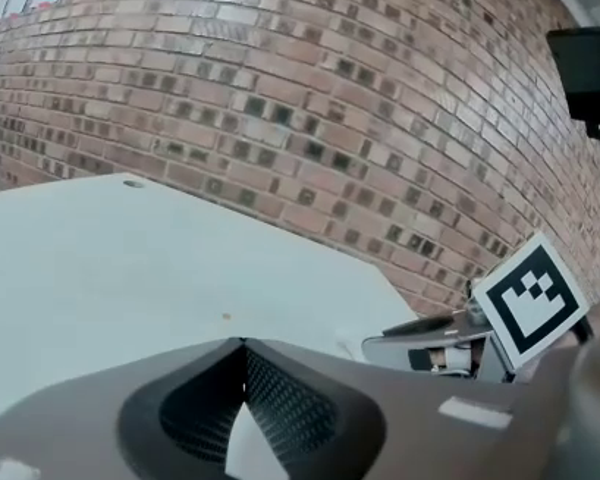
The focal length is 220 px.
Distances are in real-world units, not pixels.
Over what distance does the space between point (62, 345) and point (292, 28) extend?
0.755 meters

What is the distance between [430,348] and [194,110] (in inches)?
26.23

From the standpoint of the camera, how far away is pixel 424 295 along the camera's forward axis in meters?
0.765

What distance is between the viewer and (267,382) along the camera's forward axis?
0.086 m

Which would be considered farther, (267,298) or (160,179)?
(160,179)

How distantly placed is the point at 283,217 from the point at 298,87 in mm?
355

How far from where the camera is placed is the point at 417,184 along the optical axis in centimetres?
63.1

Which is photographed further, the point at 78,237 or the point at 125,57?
the point at 125,57

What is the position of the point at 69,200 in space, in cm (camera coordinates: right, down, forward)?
(-38.0, -6.5, 23.7)

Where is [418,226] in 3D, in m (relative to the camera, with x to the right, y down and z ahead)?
(0.366, -0.037, 0.675)

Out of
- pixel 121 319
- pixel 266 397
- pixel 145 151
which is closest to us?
pixel 266 397

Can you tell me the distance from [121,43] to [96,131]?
0.980 ft

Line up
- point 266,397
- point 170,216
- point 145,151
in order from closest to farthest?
point 266,397 < point 170,216 < point 145,151

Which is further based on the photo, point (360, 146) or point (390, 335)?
point (360, 146)

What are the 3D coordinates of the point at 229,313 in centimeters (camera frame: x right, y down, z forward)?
(-7.3, 8.1, 22.3)

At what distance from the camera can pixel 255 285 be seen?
0.299 meters

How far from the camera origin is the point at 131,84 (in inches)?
16.87

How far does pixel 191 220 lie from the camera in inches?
15.75

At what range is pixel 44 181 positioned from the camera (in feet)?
1.499

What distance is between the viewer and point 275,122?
532 mm

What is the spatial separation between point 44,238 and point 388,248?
0.779m

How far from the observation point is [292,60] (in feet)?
1.587

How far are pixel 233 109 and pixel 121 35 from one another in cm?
46.7
